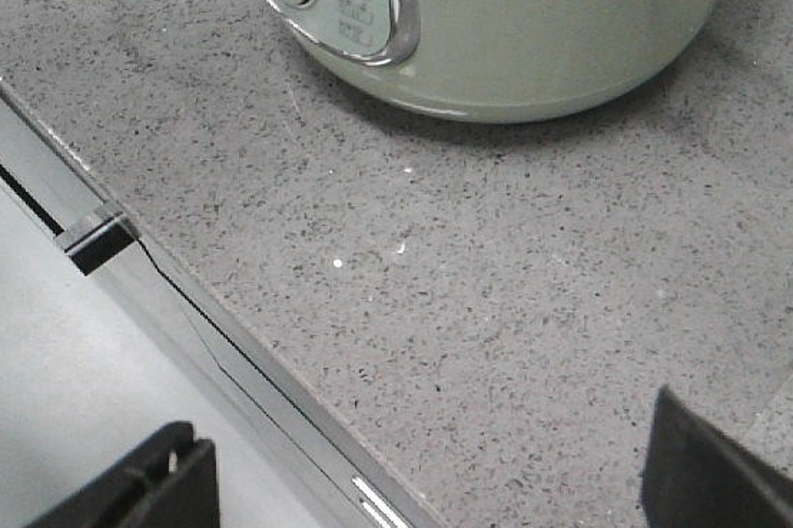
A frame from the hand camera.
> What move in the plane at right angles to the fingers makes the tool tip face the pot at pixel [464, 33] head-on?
1.7 cm right / 6.1 cm up
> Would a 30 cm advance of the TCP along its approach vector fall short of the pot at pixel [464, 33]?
No
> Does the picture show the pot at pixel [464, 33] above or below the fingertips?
Above
